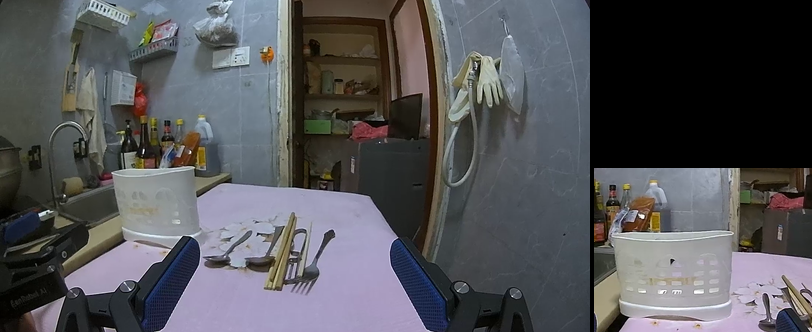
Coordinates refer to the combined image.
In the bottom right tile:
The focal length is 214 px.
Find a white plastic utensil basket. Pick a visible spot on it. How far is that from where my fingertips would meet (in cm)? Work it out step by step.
Where the fingertips would meet: pixel (683, 304), depth ≈ 13.1 cm
White plastic utensil basket: pixel (675, 273), depth ≈ 30.0 cm
Ahead = object depth - fingertip depth = 30.0 - 13.1 = 16.9 cm
Right of the fingertips ≈ -1.2 cm
Down from the fingertips ≈ 0.0 cm
Distance = √(ahead² + right² + down²) = √(16.9² + (-1.2)² + 0.0²) = 16.9 cm
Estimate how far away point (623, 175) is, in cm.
91.3
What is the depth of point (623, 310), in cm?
33.5
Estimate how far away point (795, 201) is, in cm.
168.7
